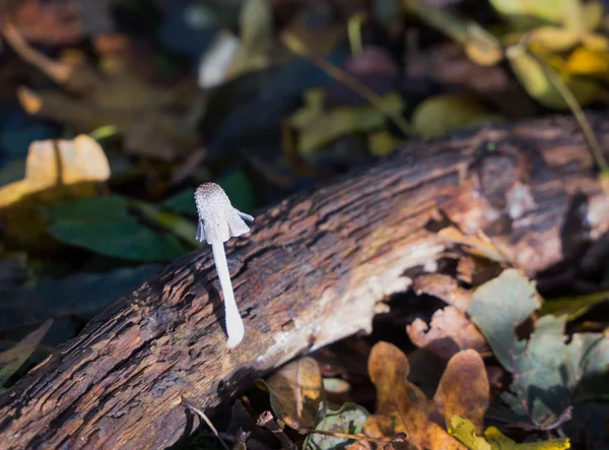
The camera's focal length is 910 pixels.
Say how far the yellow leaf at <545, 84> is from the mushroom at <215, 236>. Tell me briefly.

About 21.3 cm, straight-line.

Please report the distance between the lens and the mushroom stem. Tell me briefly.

Maybe 32.2 cm.

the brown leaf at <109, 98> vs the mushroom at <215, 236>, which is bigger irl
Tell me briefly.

In real life, the brown leaf.

